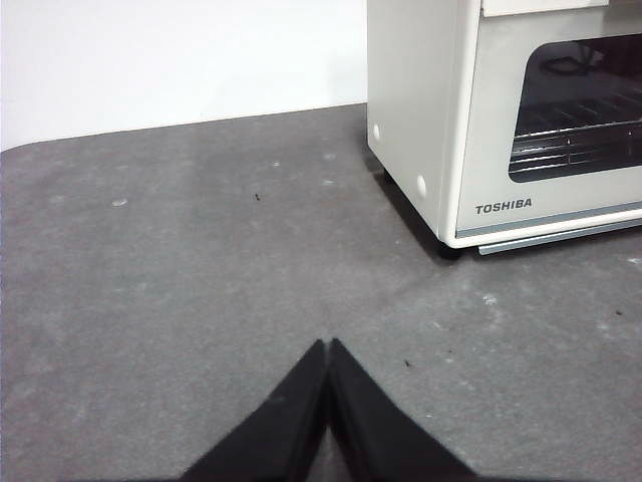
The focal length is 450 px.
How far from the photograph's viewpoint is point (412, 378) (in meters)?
0.266

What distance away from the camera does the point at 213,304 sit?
0.329m

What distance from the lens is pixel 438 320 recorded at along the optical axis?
304mm

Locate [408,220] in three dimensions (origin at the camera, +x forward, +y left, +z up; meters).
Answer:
(0.415, -0.073, 0.019)

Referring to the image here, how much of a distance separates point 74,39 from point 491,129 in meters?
0.566

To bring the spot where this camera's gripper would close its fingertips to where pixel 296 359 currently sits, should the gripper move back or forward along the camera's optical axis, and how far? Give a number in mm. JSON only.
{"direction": "forward", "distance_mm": 158}

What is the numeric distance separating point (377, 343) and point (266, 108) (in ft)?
1.651

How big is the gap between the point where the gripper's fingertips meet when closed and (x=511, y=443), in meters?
0.156

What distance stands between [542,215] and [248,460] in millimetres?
312

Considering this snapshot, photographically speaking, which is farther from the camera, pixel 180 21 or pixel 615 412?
pixel 180 21

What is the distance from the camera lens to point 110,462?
231 millimetres

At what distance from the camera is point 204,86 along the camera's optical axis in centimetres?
66.0

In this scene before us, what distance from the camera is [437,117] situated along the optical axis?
0.300m

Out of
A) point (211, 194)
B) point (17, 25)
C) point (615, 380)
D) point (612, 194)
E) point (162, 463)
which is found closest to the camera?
point (162, 463)

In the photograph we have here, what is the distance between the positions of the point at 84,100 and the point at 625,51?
63.8 cm

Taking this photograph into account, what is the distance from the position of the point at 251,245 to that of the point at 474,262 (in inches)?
7.30

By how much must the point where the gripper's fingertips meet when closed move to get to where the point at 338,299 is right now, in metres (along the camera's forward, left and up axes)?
(0.204, -0.006, -0.012)

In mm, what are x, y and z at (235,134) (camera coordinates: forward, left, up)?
(639, 131, 151)

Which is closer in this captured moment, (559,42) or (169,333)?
(559,42)

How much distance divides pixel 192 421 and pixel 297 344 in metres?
0.076

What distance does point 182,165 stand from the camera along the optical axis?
1.817ft

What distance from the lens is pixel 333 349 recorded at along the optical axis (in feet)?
0.364

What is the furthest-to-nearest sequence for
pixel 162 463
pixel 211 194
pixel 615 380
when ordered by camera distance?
pixel 211 194 > pixel 615 380 > pixel 162 463

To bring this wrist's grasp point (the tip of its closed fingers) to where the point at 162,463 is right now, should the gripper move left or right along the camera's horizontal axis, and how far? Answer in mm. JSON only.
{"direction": "left", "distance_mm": 85}

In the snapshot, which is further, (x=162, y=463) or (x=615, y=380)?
(x=615, y=380)

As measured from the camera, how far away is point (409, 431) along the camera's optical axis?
0.248ft

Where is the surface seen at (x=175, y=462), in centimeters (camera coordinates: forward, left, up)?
(22.9, 7.7, -11.1)
